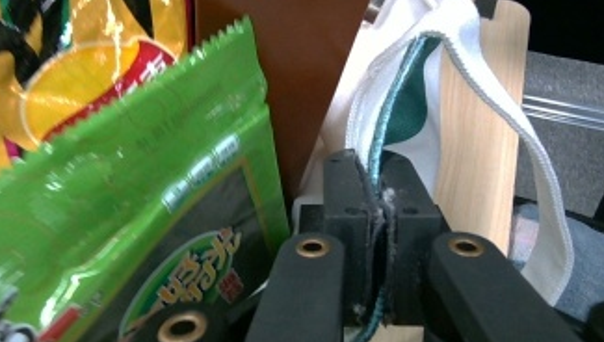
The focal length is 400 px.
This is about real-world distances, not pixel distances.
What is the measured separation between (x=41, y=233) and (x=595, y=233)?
0.371 meters

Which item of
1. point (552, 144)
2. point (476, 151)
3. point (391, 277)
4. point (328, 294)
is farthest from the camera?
point (552, 144)

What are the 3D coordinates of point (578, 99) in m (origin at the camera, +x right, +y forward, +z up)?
(0.746, 1.025, 0.192)

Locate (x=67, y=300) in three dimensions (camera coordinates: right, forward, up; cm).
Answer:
(-5.8, 10.6, -3.2)

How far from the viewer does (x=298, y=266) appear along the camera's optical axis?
6.7 centimetres

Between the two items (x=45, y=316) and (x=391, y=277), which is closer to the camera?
(x=391, y=277)

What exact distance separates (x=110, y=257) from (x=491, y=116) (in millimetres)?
270

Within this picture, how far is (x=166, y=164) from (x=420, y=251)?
73 mm

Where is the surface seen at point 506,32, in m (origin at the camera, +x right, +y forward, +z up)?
(0.183, 0.342, 0.123)

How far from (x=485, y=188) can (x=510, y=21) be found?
0.187 meters

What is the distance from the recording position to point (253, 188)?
0.155 meters

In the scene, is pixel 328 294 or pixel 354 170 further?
pixel 354 170

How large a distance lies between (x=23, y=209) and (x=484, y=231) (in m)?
0.230

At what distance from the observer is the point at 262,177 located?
0.156 m

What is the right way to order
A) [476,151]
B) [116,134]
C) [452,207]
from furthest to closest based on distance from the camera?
[476,151] → [452,207] → [116,134]

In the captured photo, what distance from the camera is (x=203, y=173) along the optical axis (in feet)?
0.416

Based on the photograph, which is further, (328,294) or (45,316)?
(45,316)

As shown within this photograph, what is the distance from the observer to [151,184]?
0.115 metres

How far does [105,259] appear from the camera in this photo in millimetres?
111

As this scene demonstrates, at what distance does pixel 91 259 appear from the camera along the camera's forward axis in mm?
110

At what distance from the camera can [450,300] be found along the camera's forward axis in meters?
0.062

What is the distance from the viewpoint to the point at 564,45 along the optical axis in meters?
0.915
